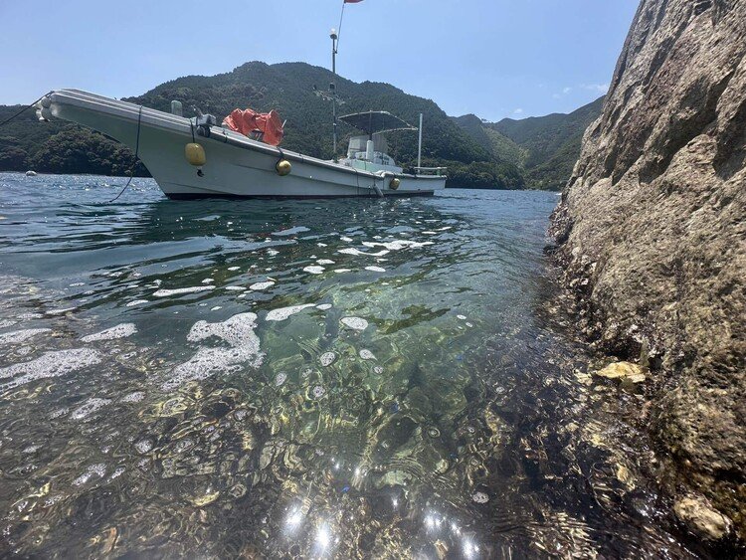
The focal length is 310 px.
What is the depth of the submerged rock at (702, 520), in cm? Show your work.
Opposite edges: (678, 498), (725, 537)
Actual size ≈ 26.8 cm
Apparent size = √((725 - 678)² + (537 - 498)²) = 61 px
Distance from the camera = focal length × actual size / apparent size = 310 × 26.8 / 61 = 136.2 cm
